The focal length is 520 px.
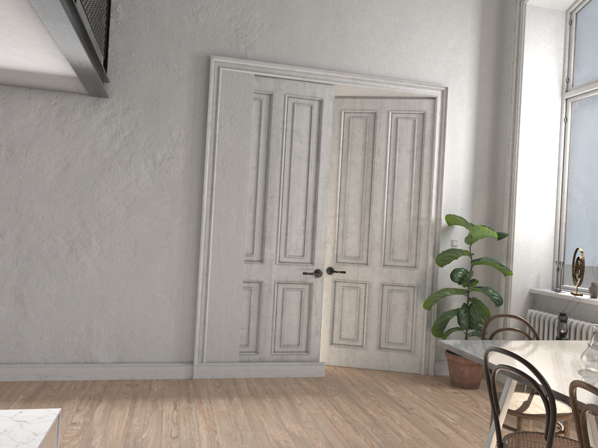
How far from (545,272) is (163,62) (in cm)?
417

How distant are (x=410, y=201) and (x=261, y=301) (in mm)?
1840

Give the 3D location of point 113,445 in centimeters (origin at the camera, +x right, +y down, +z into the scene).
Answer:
(-114, 134, 318)

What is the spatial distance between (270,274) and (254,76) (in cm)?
185

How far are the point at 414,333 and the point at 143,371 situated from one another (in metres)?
2.64

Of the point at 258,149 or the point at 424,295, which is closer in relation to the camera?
the point at 258,149

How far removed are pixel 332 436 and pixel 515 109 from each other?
3.61 metres

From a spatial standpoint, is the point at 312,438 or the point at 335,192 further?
the point at 335,192

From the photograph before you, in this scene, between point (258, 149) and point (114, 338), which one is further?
point (258, 149)

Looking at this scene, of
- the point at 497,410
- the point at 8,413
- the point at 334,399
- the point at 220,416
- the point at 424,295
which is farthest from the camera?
the point at 424,295

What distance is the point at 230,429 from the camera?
3533 millimetres

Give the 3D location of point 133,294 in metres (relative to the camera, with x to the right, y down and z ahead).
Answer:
(-1.46, 0.59, 4.57)

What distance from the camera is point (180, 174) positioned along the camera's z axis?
4659 mm

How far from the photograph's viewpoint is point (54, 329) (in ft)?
14.5

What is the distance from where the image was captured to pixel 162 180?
4624mm

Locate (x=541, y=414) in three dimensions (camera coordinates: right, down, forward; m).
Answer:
(1.32, 1.02, 2.83)

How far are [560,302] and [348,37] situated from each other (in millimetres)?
3204

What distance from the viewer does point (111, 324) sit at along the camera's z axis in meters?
4.53

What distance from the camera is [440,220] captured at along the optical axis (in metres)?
5.23

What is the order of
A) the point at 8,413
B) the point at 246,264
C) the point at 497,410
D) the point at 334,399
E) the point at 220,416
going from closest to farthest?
1. the point at 497,410
2. the point at 8,413
3. the point at 220,416
4. the point at 334,399
5. the point at 246,264

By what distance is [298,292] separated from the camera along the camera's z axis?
16.3 feet

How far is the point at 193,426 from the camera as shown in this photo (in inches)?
140

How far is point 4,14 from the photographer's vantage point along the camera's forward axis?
2.79 m
